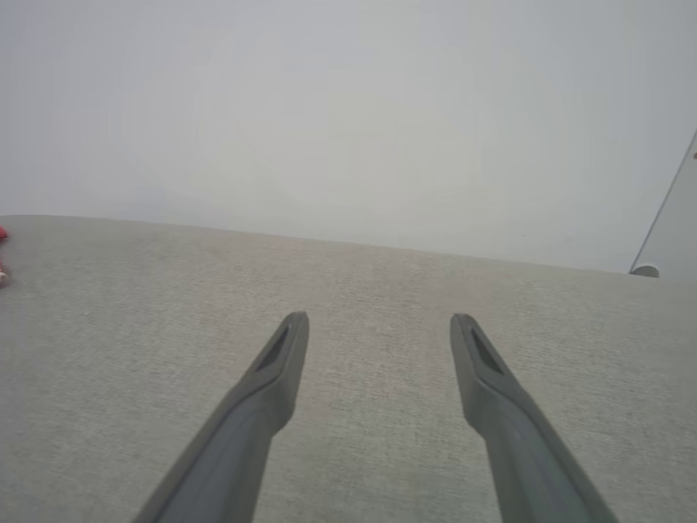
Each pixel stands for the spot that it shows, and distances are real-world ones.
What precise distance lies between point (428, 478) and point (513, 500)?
127 mm

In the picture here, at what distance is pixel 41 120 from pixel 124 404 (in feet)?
2.178

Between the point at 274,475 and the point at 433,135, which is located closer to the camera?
the point at 274,475

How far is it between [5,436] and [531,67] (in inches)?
22.84

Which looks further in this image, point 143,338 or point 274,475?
point 143,338

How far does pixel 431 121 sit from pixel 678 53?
0.945 feet

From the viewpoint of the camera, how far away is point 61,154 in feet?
2.194

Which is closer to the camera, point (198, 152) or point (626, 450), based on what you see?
point (626, 450)

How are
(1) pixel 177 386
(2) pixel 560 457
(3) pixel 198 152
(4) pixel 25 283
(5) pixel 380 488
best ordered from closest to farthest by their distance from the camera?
1. (2) pixel 560 457
2. (5) pixel 380 488
3. (1) pixel 177 386
4. (4) pixel 25 283
5. (3) pixel 198 152

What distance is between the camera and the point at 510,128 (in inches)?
18.38

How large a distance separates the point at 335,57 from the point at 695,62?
1.398 feet

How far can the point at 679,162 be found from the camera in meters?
0.431

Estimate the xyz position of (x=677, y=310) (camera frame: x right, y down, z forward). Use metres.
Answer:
(0.291, 0.042, 0.288)

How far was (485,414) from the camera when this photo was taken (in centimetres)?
7.7

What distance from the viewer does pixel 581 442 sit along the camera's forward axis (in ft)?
0.594

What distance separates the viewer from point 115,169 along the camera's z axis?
2.147 ft

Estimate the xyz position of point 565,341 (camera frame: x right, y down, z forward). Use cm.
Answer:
(16.1, 5.9, 25.1)

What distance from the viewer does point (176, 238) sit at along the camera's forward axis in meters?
0.425

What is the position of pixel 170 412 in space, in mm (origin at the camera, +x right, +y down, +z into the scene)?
(-103, 88, 208)

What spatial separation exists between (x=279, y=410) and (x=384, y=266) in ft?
0.921

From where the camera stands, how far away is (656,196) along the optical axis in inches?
17.96

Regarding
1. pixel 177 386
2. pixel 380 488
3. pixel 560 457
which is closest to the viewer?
pixel 560 457

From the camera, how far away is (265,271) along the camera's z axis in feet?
1.137
